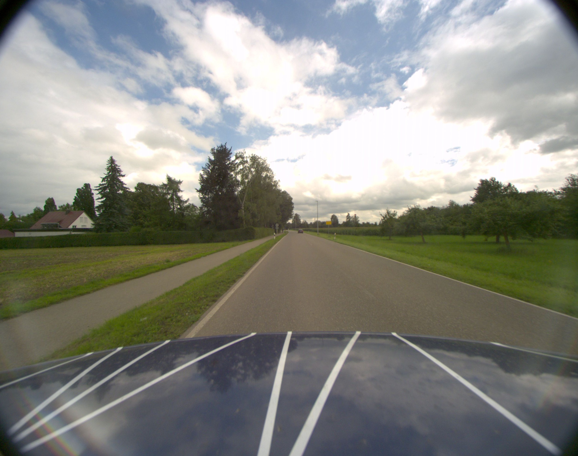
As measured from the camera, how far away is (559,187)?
1383 inches

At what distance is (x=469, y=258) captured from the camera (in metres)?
11.1

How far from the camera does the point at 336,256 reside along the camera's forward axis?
11509 mm

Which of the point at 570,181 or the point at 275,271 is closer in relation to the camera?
the point at 275,271

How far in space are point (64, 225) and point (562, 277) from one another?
303 feet

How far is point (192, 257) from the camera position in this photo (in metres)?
15.8

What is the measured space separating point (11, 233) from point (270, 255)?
90.8 metres

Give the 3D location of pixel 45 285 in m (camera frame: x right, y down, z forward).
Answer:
(-11.46, 2.57, 9.51)

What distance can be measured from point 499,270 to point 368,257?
513cm

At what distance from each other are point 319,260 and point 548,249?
2339 cm

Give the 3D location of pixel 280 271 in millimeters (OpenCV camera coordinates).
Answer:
(-360, 1591, 7764)

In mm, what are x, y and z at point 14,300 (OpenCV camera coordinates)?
(-10166, 2570, 7479)

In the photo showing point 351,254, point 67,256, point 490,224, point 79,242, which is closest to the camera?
point 351,254

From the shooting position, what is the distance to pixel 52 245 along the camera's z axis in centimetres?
4536

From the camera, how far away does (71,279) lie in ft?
34.2

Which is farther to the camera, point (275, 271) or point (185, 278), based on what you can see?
point (185, 278)

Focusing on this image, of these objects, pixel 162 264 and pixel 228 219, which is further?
pixel 228 219

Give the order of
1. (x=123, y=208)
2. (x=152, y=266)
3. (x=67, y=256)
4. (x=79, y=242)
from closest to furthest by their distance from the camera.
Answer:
(x=152, y=266) < (x=67, y=256) < (x=79, y=242) < (x=123, y=208)

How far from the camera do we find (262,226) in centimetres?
5371

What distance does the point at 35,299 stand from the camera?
733cm

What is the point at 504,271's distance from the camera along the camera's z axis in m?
7.96

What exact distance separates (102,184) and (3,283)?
5424cm

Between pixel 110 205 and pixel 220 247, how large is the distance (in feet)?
156
